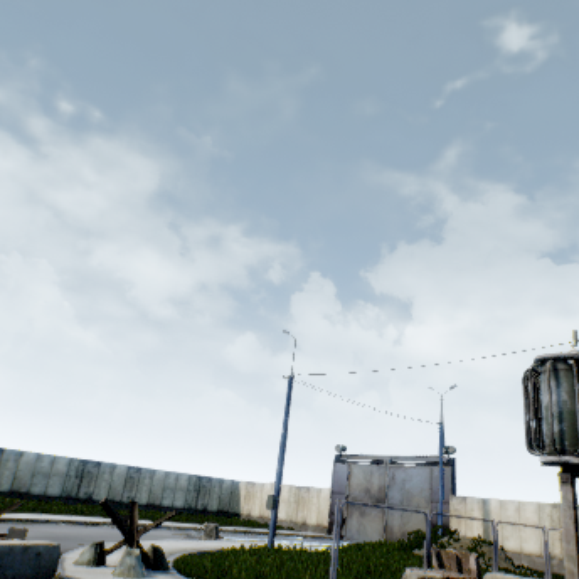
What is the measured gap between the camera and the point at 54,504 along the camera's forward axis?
3534 cm

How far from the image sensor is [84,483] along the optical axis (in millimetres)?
43140

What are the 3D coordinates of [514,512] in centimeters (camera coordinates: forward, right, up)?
(3299, 1397, -1384)

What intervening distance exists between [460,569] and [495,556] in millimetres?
3647

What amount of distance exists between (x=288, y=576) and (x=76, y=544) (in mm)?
10198

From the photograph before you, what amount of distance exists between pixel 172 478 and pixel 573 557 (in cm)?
4026

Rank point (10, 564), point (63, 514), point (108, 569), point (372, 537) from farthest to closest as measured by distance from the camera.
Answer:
1. point (372, 537)
2. point (63, 514)
3. point (108, 569)
4. point (10, 564)

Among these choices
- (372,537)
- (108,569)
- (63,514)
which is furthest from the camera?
(372,537)

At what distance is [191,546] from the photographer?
21853 mm

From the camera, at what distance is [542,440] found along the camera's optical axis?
52.0 ft

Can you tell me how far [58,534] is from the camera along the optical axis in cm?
2280

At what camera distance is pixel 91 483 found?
43469mm

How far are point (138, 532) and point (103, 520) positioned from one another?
61.0ft

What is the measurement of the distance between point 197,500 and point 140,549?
3722 centimetres

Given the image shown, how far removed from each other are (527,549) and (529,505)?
2.44 meters

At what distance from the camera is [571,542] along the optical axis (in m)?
13.3

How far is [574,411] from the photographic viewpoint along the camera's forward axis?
559 inches

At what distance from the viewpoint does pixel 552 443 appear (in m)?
13.9

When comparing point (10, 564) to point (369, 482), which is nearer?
point (10, 564)

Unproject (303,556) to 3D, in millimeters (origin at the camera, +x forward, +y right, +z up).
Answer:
(19883, 583, -9782)

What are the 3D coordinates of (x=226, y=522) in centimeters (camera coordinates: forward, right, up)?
(4186, -470, -1792)

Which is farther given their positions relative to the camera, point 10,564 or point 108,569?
point 108,569
